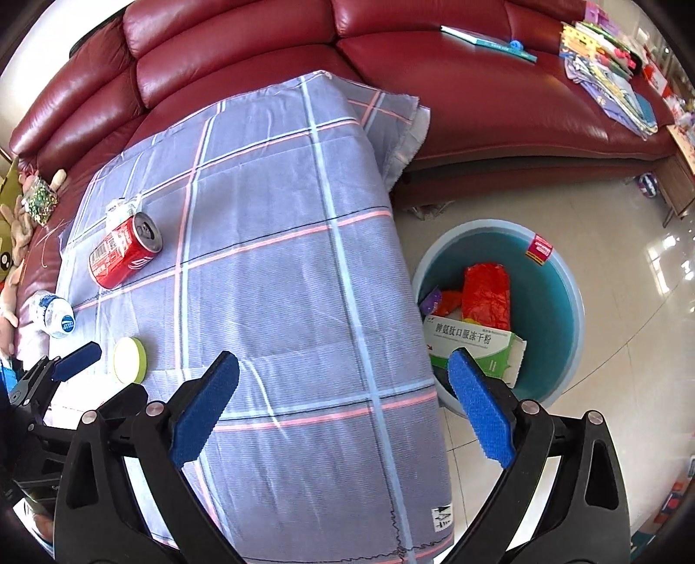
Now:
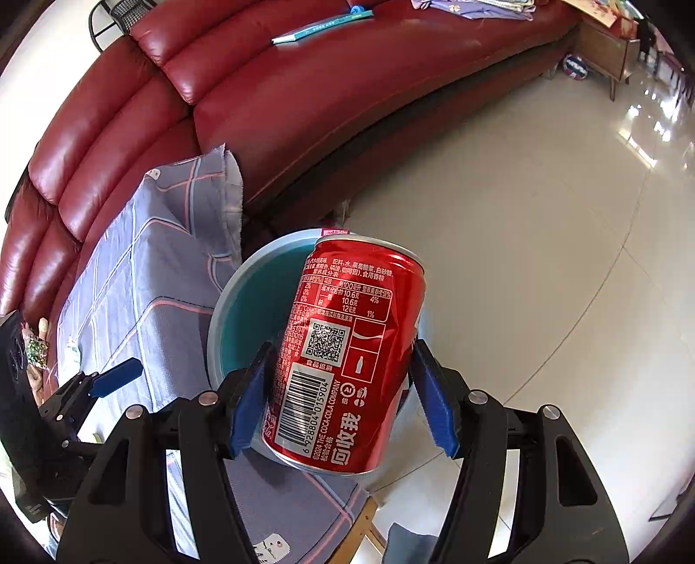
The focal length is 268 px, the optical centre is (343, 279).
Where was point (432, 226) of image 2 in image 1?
hidden
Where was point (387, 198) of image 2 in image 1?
[478, 213]
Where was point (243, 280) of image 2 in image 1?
[460, 237]
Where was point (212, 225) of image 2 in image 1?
[376, 160]
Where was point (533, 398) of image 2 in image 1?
hidden
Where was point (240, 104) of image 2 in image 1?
[420, 68]
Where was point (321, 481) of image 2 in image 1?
hidden
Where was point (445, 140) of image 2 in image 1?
[535, 190]
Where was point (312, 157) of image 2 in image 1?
[474, 155]
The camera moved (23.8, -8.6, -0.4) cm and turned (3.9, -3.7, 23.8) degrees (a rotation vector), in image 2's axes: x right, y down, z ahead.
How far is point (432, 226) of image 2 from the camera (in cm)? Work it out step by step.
Match in image 1: hidden, so can't triangulate
Depth ≈ 68.5 cm
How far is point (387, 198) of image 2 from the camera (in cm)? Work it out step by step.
Match in image 1: (478, 213)
Lens distortion: too large to triangulate
Depth ≈ 75.8 cm
